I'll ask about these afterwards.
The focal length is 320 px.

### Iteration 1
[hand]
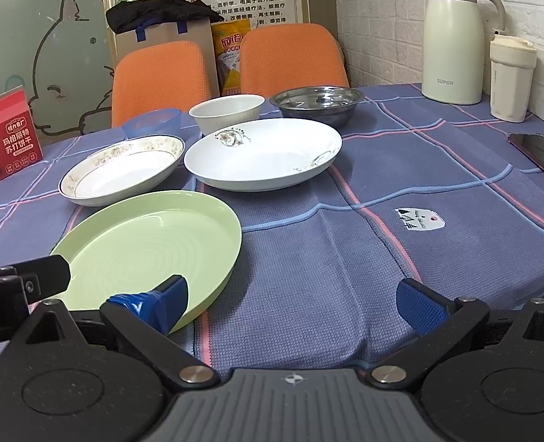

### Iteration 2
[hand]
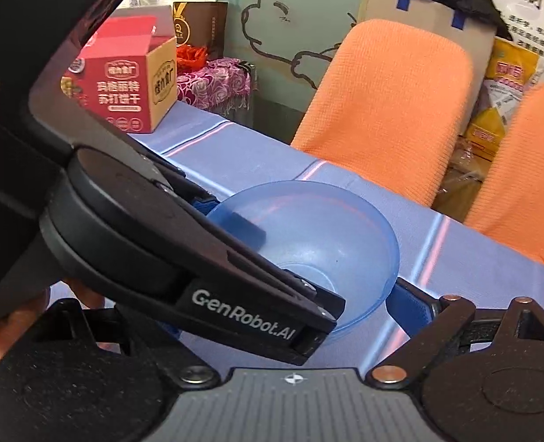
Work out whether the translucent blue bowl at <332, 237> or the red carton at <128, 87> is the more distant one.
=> The red carton lies farther out.
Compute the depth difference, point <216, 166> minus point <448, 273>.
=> The gap is 105 millimeters.
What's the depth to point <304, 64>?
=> Roughly 1349 millimeters.
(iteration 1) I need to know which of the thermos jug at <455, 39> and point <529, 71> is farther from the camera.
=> The farther one is the thermos jug at <455, 39>.
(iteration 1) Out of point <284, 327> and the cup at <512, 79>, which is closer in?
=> It looks like point <284, 327> is nearer.
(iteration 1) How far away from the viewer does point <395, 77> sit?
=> Roughly 949 millimeters from the viewpoint.
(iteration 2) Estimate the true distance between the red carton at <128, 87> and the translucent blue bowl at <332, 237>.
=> approx 345 millimeters
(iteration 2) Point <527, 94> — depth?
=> The camera is 532 millimeters from point <527, 94>.
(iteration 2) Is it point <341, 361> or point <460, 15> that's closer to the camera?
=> Point <341, 361> is closer to the camera.
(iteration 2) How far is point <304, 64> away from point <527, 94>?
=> Looks like 1017 millimeters.
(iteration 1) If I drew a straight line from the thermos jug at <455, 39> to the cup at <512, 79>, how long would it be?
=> Around 137 millimeters, point to point.
